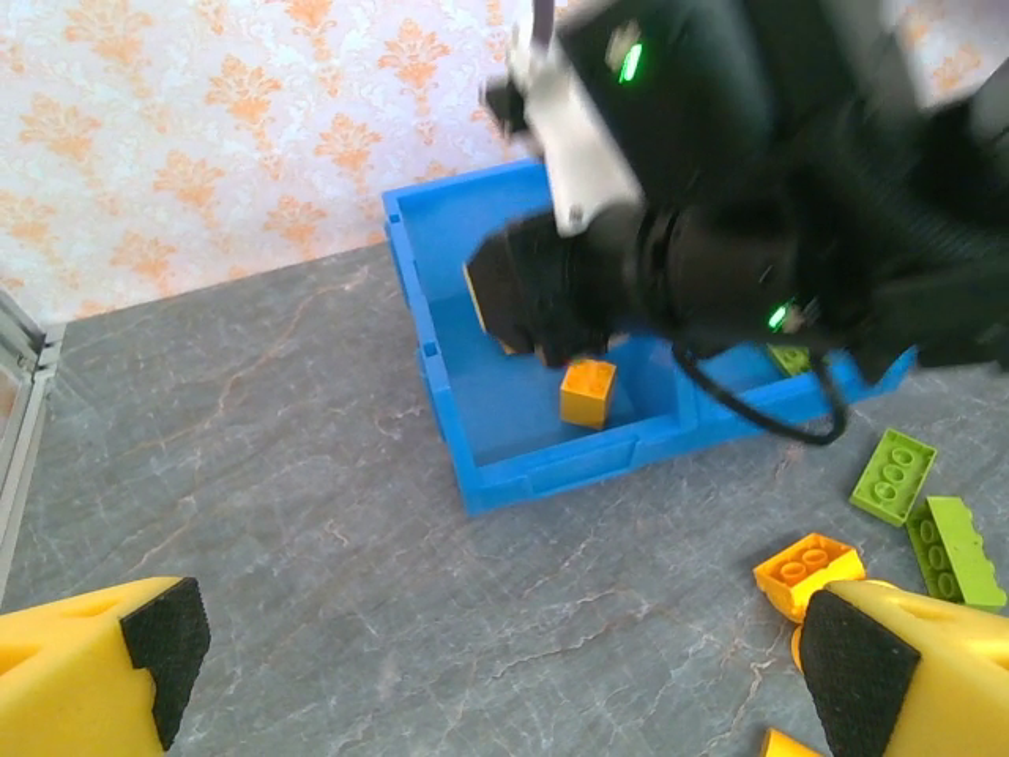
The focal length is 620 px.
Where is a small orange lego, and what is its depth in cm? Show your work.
Position in the image: (817, 560)
Edge pixels: (770, 600), (849, 545)
Size in pixels = √((849 − 770)² + (600 − 545)²) = 96 px
Physical size ≈ 5.4 cm
Depth = focal length × physical size ÷ size in pixels = 620 × 5.4 ÷ 96 = 34.9 cm
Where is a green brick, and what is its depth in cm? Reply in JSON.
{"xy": [891, 481], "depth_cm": 39.5}
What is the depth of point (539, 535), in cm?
40.5
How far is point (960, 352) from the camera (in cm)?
15.0
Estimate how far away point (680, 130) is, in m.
0.159
